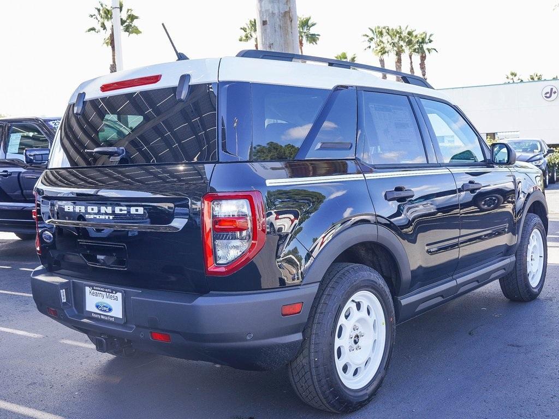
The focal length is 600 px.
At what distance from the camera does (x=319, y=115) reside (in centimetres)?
344

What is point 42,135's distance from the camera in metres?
8.18

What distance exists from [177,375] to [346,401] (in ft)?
4.23

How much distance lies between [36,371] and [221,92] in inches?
97.5

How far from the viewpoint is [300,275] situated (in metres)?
3.00

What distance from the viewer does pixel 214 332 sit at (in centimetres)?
283

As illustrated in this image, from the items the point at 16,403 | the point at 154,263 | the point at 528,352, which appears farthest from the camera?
the point at 528,352

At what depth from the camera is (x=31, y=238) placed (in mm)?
10469

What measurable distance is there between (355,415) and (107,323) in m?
1.45

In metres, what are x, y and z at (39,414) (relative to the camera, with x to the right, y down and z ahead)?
(-1.37, 1.17, 3.44)

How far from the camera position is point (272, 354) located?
297 cm

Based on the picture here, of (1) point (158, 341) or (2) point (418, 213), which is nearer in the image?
(1) point (158, 341)

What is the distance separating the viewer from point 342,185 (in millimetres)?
3318

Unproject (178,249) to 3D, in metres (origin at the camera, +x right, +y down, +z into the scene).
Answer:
(-0.49, 0.19, 2.92)

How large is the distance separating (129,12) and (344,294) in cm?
2865

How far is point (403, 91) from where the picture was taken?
421cm

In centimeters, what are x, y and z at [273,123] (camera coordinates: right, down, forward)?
(-3, -45, 316)

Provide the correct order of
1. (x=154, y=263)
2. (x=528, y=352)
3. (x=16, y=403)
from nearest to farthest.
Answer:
(x=154, y=263) → (x=16, y=403) → (x=528, y=352)

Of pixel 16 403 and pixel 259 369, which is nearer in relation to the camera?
pixel 259 369

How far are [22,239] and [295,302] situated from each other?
8.67 metres

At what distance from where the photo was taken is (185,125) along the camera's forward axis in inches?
121

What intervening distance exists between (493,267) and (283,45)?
4.77 meters

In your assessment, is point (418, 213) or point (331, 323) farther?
point (418, 213)
